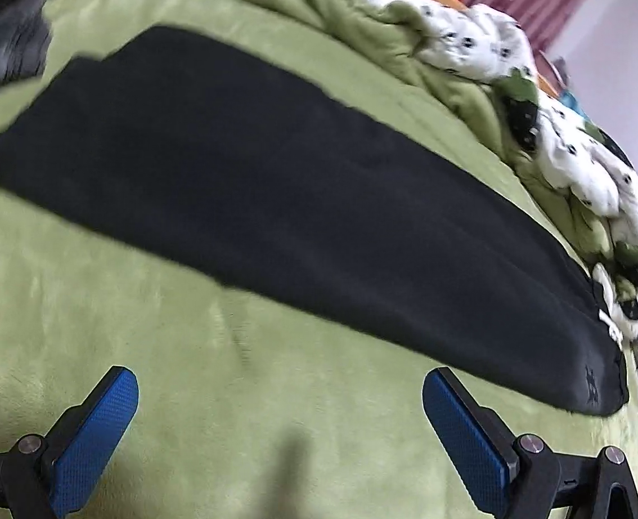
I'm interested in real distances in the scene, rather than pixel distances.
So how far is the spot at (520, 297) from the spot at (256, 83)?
36.6 cm.
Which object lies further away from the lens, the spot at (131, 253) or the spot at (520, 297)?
The spot at (520, 297).
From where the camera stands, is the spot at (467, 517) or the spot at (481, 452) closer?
The spot at (481, 452).
